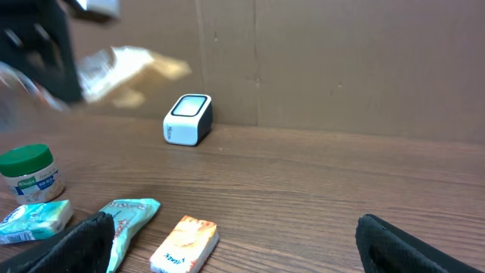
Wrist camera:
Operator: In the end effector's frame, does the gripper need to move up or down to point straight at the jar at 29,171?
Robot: Down.
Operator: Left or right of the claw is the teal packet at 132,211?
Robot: Left.
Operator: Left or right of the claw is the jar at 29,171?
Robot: Left.
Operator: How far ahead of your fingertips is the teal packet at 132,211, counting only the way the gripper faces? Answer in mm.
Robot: 193 mm.
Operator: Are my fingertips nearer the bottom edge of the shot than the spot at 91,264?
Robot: No.
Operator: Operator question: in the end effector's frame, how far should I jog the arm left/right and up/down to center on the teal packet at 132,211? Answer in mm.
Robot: Left: 152 mm; down: 167 mm.
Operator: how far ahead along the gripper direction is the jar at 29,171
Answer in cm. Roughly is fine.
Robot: 24 cm.
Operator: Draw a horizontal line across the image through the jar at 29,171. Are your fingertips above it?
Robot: No.
